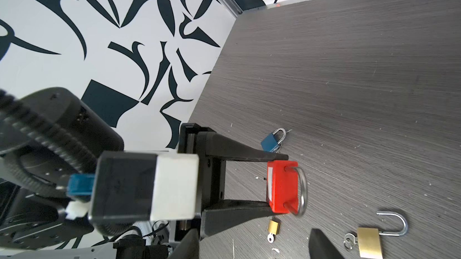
[request] Suppose the boxy red plastic padlock at <284, 173> and the blue padlock at <270, 144> were aligned directly in front of the lens, one behind the other. Which would be hidden, the boxy red plastic padlock at <284, 173> or the blue padlock at <270, 144>?
[reply] The blue padlock.
[request] In a depth map from this camera where larger values mean farther, would the blue padlock at <270, 144> have a smaller value than the boxy red plastic padlock at <284, 173>?
[reply] No.
